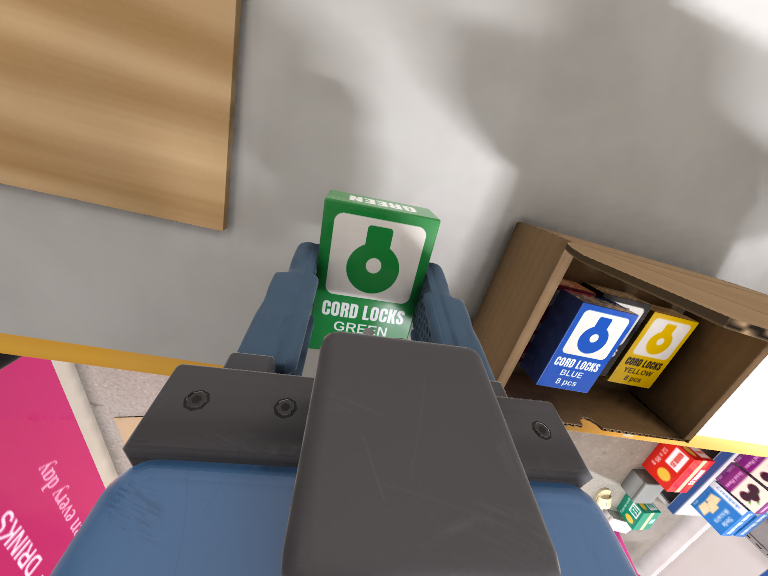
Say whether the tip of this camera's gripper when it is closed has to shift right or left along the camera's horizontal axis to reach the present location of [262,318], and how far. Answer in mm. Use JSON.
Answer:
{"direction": "left", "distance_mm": 31}

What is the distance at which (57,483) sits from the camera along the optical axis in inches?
41.04

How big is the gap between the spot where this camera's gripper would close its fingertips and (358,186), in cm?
9.6

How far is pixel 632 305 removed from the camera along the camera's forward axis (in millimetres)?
257

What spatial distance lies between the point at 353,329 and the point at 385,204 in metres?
0.064

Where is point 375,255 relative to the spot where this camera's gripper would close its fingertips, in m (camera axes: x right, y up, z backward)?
(0.004, 0.008, 0.021)

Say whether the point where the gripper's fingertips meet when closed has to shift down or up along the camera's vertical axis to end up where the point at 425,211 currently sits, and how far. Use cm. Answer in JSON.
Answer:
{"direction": "up", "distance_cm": 3.0}

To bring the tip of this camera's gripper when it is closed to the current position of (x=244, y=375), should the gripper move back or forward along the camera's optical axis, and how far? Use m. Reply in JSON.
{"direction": "back", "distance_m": 0.089}

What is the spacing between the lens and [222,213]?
21.3 cm

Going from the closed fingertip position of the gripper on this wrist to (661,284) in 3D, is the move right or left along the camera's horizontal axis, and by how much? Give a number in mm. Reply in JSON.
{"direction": "right", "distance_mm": 102}

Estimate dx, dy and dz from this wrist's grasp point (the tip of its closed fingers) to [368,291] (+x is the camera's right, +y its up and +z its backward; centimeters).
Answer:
(0.1, -0.8, 1.3)

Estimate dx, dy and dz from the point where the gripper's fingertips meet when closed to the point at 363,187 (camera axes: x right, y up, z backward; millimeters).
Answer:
(-7, 68, -66)

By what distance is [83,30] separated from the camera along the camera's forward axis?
0.167 m

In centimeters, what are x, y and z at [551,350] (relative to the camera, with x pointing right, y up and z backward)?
(13.3, -5.0, -23.8)

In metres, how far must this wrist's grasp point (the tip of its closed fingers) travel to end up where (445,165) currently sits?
0.120

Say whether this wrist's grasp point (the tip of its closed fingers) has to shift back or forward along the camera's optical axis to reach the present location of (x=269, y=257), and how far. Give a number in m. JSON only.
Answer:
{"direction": "forward", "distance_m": 0.080}

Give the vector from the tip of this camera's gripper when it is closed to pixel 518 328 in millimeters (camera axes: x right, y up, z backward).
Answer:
(105, -36, -57)

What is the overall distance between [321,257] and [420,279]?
47 mm

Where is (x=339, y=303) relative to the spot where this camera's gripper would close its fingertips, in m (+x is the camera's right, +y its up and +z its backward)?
(-0.013, -0.014, 0.012)

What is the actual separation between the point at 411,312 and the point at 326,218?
0.202 ft
